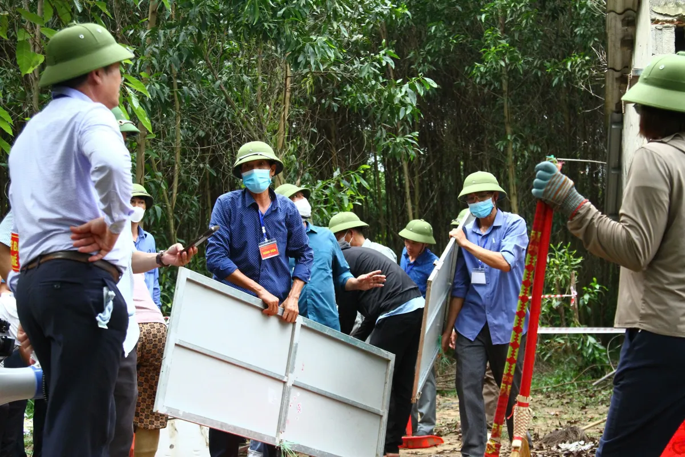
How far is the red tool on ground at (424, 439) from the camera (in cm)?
709.4
